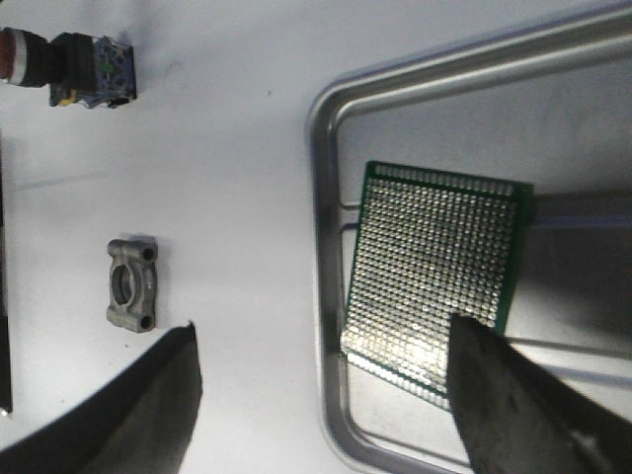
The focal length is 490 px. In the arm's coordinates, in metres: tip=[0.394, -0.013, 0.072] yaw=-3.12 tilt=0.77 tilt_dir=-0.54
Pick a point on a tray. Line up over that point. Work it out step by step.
Tray: pixel (529, 106)
Spot straight below the gripper: (445, 320)
Gap right in the image ≈ 0.029 m
Gap up in the image ≈ 0.067 m
Image right, in the arm's axes = (cos(yaw), sin(yaw)) = (cos(-3.12), sin(-3.12)) = (-1.000, -0.022)
Image up, in the arm's axes = (-sin(yaw), cos(yaw)) = (0.022, -1.000)
Move = gap right × image right + gap up × image up = 0.029 × (-1.000, -0.022) + 0.067 × (0.022, -1.000) = (-0.028, -0.068) m
New position = tip + move = (0.394, -0.013) + (-0.028, -0.068) = (0.366, -0.081) m
Distance to move = √((-0.028)² + (-0.068)²) = 0.074 m
Lined up to begin with (within 0.02 m)? 0.074 ≥ 0.02, so no
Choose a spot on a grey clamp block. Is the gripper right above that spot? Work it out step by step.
Grey clamp block: pixel (132, 271)
Spot straight below the gripper: (445, 320)
Gap right in the image ≈ -0.191 m
Gap up in the image ≈ 0.012 m
Image right, in the arm's axes = (cos(yaw), sin(yaw)) = (cos(-3.12), sin(-3.12)) = (-1.000, -0.022)
Image up, in the arm's axes = (-sin(yaw), cos(yaw)) = (0.022, -1.000)
Move = gap right × image right + gap up × image up = -0.191 × (-1.000, -0.022) + 0.012 × (0.022, -1.000) = (0.191, -0.008) m
New position = tip + move = (0.394, -0.013) + (0.191, -0.008) = (0.585, -0.021) m
Distance to move = √(0.191² + (-0.008)²) = 0.191 m
Lined up (within 0.02 m)? 0.191 ≥ 0.02, so no
